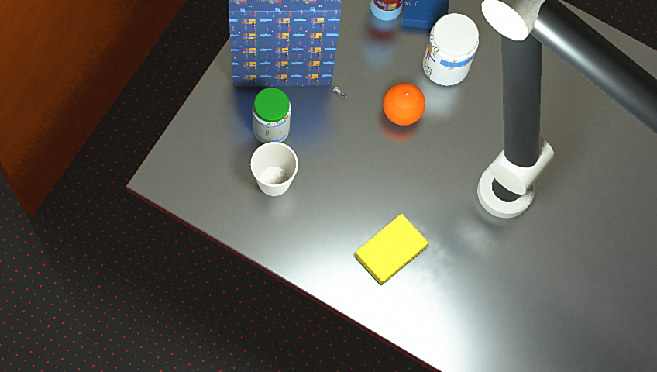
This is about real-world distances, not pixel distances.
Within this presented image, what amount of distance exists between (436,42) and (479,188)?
276 mm

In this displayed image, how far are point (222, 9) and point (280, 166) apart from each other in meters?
1.033

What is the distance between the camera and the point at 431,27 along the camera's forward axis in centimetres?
239.5

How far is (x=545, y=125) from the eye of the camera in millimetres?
2345

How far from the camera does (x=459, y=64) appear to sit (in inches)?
89.38

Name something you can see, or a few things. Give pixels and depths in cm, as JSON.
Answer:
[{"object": "cup", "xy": [274, 167], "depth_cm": 228.7}, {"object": "box", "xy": [283, 42], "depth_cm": 216.7}]

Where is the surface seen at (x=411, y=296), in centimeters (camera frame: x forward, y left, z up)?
(222.5, -14.7, -19.7)

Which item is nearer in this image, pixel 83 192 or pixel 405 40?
pixel 405 40

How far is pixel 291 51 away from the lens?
86.77 inches

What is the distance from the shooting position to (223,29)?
3.190 m

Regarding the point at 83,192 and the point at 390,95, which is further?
the point at 83,192

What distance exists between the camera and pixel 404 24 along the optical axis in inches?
94.16

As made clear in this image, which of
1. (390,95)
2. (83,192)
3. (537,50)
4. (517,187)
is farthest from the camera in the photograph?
(83,192)

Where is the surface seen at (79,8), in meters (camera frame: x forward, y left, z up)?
(2.597, 0.518, 0.370)

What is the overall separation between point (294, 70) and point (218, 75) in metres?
0.161

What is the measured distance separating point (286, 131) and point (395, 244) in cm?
28.8

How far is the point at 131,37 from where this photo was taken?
298.0 cm

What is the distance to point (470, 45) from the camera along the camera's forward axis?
2239 mm
